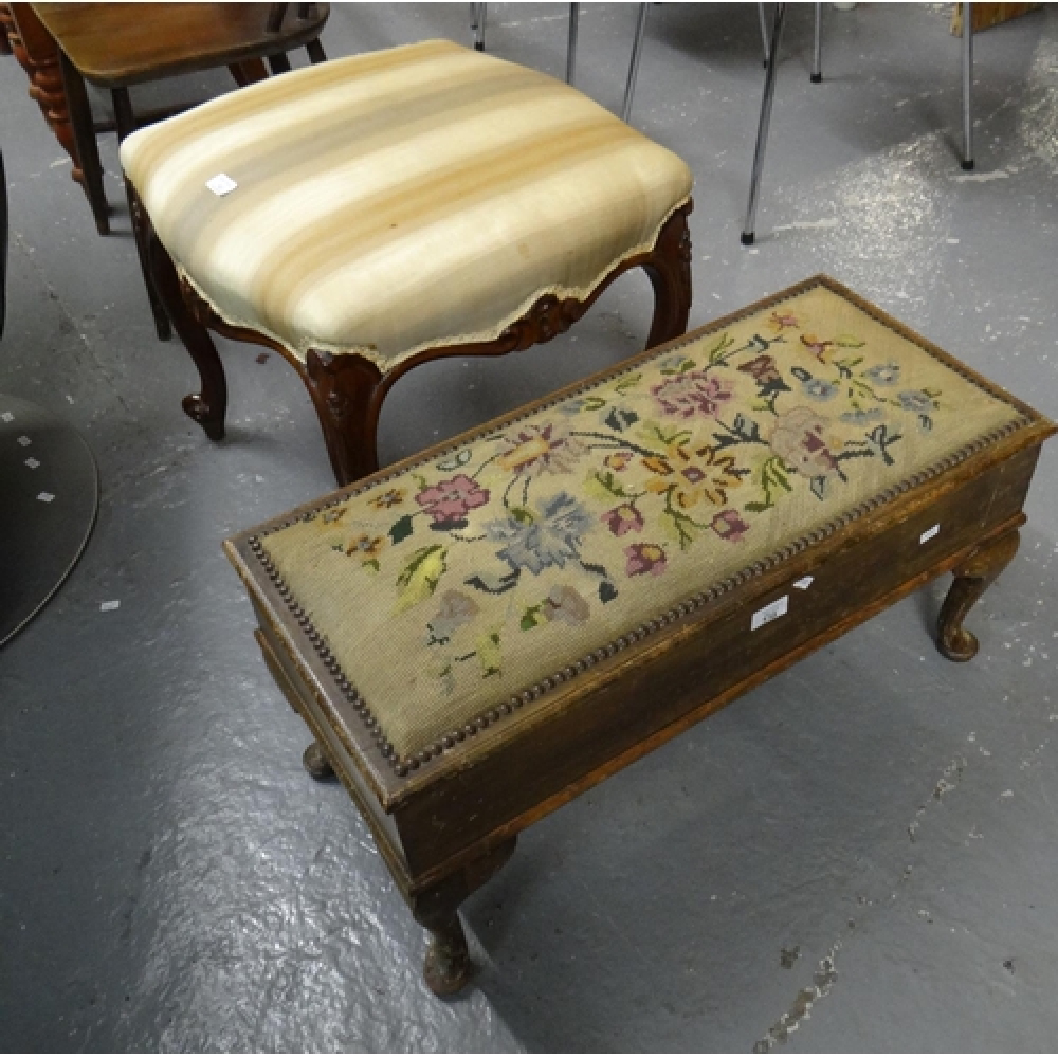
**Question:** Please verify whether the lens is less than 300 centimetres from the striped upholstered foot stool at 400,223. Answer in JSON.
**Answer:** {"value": true}

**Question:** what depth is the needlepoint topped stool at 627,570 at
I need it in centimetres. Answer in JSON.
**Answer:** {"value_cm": 151.8}

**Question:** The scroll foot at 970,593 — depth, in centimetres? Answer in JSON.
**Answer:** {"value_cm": 181.5}

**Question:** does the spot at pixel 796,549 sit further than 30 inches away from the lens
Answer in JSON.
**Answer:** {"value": true}

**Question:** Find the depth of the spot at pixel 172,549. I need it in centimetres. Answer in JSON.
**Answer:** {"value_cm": 207.7}

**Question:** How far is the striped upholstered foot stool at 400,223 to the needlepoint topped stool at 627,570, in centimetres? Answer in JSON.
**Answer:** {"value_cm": 53.0}

